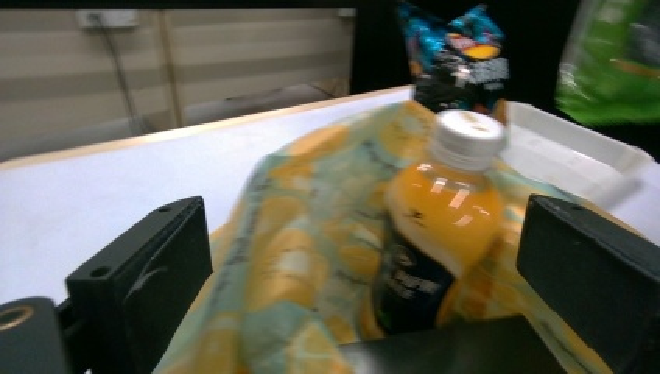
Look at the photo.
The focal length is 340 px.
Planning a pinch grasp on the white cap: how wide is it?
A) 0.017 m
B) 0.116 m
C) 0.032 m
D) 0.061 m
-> C) 0.032 m
